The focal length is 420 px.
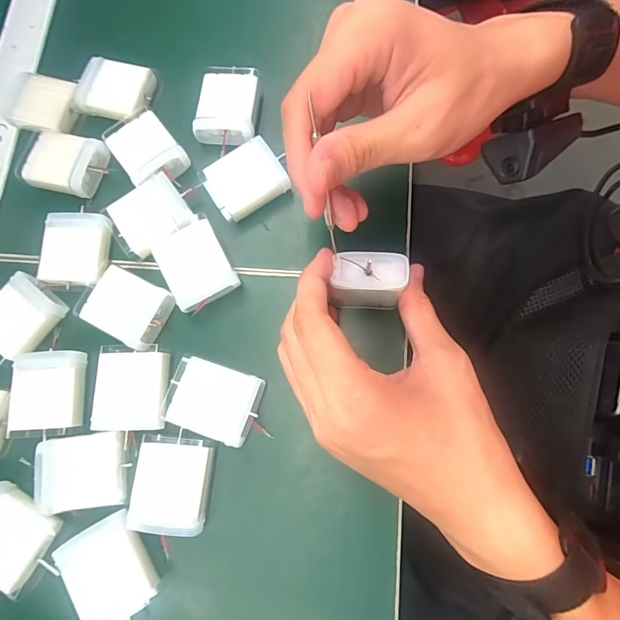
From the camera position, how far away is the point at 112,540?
0.23m

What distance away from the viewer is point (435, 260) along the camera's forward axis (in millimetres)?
425

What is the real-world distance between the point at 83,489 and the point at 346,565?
15.7 cm

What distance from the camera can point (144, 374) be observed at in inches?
9.97

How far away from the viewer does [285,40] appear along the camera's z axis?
33.0 centimetres

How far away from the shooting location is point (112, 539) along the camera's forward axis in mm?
229

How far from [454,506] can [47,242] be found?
293 millimetres

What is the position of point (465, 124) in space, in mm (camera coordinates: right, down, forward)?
(73, -87, 194)

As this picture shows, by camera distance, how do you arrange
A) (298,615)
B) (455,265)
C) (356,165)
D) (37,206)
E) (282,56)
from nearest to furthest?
(356,165), (298,615), (37,206), (282,56), (455,265)

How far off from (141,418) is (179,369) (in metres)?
0.04

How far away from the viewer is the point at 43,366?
0.26m

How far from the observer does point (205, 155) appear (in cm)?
30.3

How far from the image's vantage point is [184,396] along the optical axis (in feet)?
0.81

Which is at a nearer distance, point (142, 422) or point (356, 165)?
point (356, 165)

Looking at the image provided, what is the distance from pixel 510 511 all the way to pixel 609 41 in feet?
0.79

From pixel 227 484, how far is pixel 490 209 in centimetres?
35.2

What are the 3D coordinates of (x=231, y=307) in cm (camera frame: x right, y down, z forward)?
(-5.1, -0.2, 27.3)

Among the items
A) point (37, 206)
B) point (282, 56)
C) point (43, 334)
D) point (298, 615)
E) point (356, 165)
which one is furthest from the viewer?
point (282, 56)

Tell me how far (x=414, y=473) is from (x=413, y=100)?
16.6cm

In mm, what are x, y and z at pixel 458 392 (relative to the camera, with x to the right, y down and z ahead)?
(71, 40, 200)

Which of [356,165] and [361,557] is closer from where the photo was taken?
[356,165]

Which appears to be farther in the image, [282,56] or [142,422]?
[282,56]

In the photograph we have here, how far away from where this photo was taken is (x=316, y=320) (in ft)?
0.63
